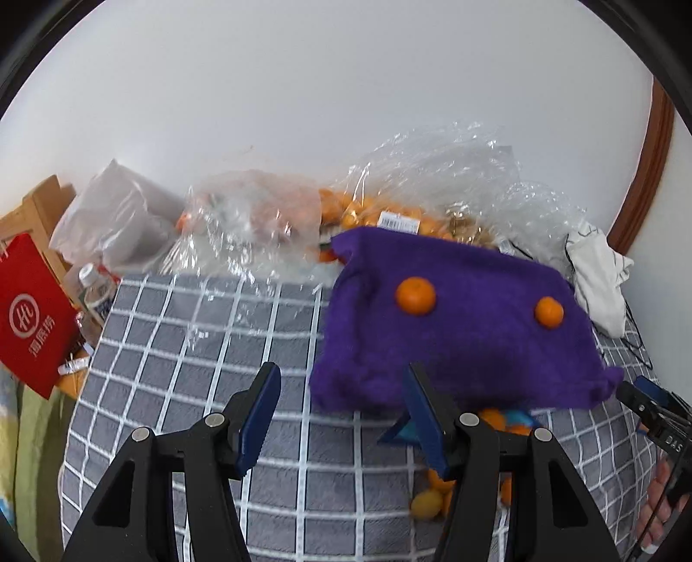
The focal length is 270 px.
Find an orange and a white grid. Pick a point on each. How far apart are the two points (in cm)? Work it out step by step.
Orange: at (414, 295), depth ≈ 25.9 cm
White grid: at (308, 467), depth ≈ 16.8 cm
Difference across the image ≈ 16.1 cm
Depth difference = 25.9 − 16.8 = 9.1 cm
Straight-line distance = √(difference across the image² + depth difference²) = √(16.1² + 9.1²) = 18.5 cm
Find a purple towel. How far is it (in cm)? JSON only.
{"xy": [484, 350], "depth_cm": 25.1}
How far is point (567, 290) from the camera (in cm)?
29.5
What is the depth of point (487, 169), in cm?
35.2
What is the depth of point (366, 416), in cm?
20.4
